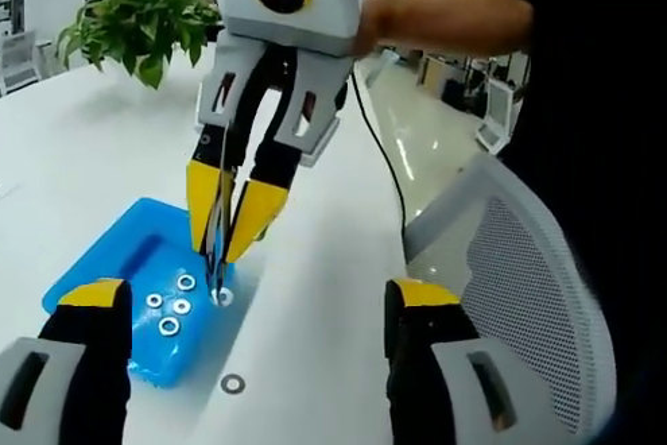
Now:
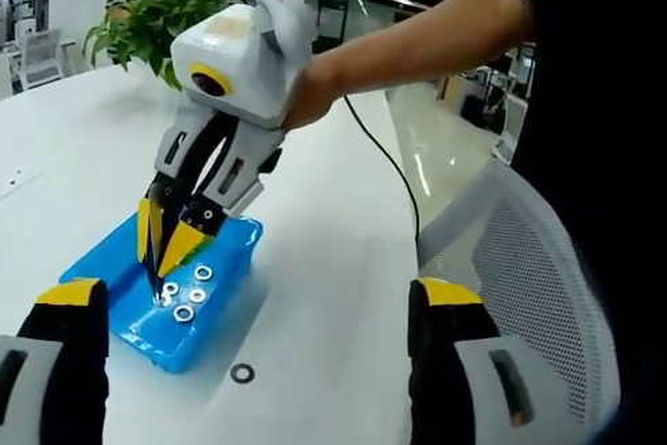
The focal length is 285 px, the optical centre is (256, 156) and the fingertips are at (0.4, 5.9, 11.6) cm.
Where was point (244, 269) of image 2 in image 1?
[227, 277]
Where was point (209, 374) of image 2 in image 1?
[199, 386]
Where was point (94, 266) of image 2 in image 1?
[81, 279]
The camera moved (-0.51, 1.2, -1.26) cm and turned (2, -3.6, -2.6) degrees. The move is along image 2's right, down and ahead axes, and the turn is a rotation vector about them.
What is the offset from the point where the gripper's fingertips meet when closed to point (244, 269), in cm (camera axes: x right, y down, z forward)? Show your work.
Match in image 1: (227, 277)
Lens distortion: too large to triangulate
Estimated depth ~ 26.6 cm
Right of the camera ~ -1.2 cm
Down from the camera ~ 11.1 cm
Offset = (right, down, depth) - fingertips = (-1.2, 11.1, 26.6) - (0.4, 5.9, 11.6) = (-1.6, 5.2, 15.0) cm
If I closed now, would that point be between the fingertips? no
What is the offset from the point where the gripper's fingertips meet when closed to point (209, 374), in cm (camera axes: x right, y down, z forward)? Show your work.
Match in image 1: (199, 386)
Lens distortion: too large to triangulate
Estimated depth ~ 17.8 cm
Right of the camera ~ -3.8 cm
Down from the camera ~ 17.5 cm
Offset = (right, down, depth) - fingertips = (-3.8, 17.5, 17.8) - (0.4, 5.9, 11.6) = (-4.2, 11.6, 6.2) cm
If I closed now, would that point be between the fingertips? no
